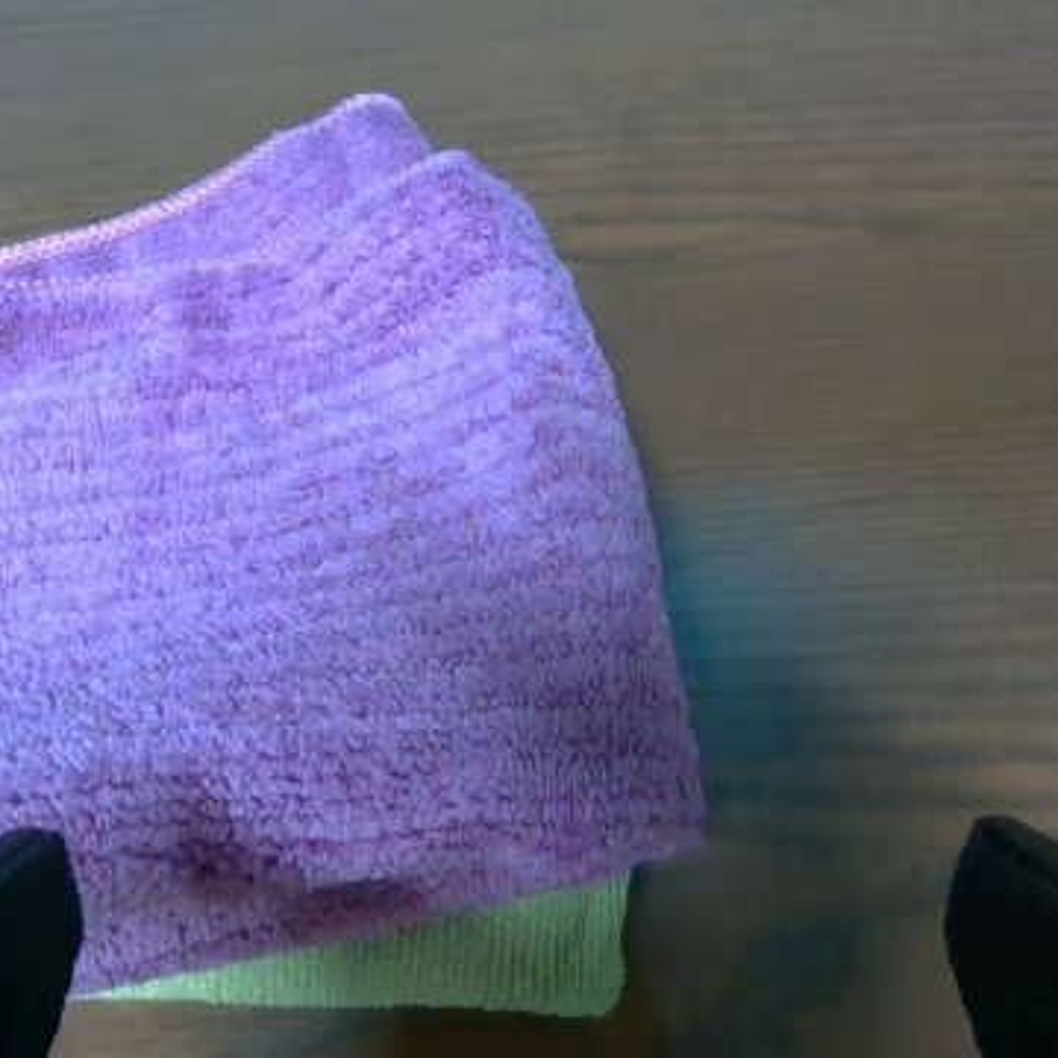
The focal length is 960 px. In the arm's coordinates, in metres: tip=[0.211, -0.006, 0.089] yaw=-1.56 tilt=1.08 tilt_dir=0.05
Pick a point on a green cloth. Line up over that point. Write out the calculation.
Green cloth: at (518, 956)
Where the gripper would land: (525, 1004)
Error right in the picture ≈ -0.001 m
Error up in the picture ≈ 0.006 m
Picture right, in the arm's axes = (cos(yaw), sin(yaw)) = (cos(-1.56), sin(-1.56)) = (0.011, -1.000)
Picture up, in the arm's axes = (-sin(yaw), cos(yaw)) = (1.000, 0.011)
Move = error right * picture right + error up * picture up = -0.001 * (0.011, -1.000) + 0.006 * (1.000, 0.011) = (0.006, 0.001) m
New position = tip + move = (0.211, -0.006) + (0.006, 0.001) = (0.217, -0.005) m
Length of the move = sqrt(0.006^2 + 0.001^2) = 0.006 m
Lined up before moving (within 0.02 m)? 0.006 < 0.02, so yes
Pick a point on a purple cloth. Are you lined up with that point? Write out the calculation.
Purple cloth: at (210, 606)
Where the gripper would land: (525, 1004)
Error right in the picture ≈ -0.050 m
Error up in the picture ≈ 0.056 m
Picture right, in the arm's axes = (cos(yaw), sin(yaw)) = (cos(-1.56), sin(-1.56)) = (0.011, -1.000)
Picture up, in the arm's axes = (-sin(yaw), cos(yaw)) = (1.000, 0.011)
Move = error right * picture right + error up * picture up = -0.050 * (0.011, -1.000) + 0.056 * (1.000, 0.011) = (0.055, 0.051) m
New position = tip + move = (0.211, -0.006) + (0.055, 0.051) = (0.266, 0.045) m
Length of the move = sqrt(0.055^2 + 0.051^2) = 0.075 m
Lined up (within 0.02 m)? 0.075 >= 0.02, so no
